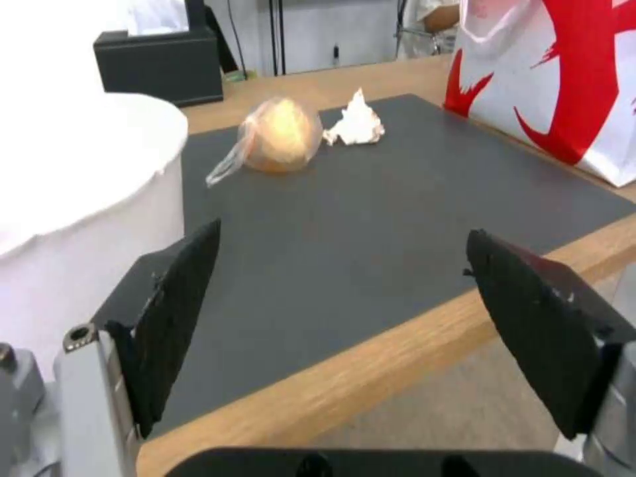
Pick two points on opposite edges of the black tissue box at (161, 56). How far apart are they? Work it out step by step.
Actual span ≈ 20.5 cm
Edges: (98, 67), (219, 47)
Span in the image = √((219 − 98)² + (67 − 47)²) = 123 px
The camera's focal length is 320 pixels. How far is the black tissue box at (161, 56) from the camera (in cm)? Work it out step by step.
Distance = focal length × actual span ÷ span in the image = 320 × 20.5 ÷ 123 = 53.3 cm
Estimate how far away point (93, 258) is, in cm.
17.6
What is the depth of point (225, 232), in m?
0.321
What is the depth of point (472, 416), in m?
1.063
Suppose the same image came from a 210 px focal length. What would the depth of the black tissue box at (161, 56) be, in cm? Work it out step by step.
Distance = focal length × actual span ÷ span in the image = 210 × 20.5 ÷ 123 = 35.0 cm
